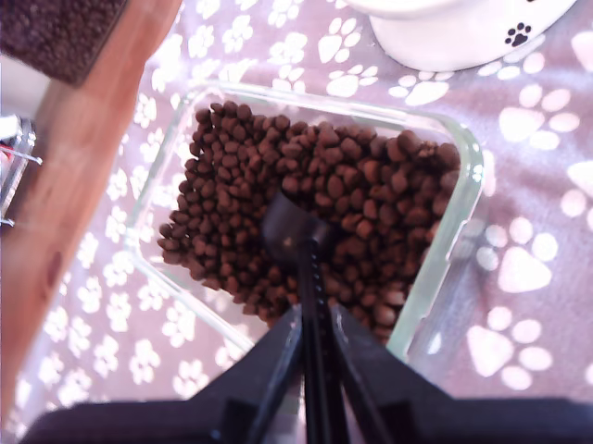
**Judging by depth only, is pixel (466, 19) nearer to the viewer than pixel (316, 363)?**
No

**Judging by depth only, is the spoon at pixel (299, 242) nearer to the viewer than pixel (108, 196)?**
Yes

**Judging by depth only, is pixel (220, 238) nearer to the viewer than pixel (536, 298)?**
No

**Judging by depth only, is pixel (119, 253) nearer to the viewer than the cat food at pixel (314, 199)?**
No

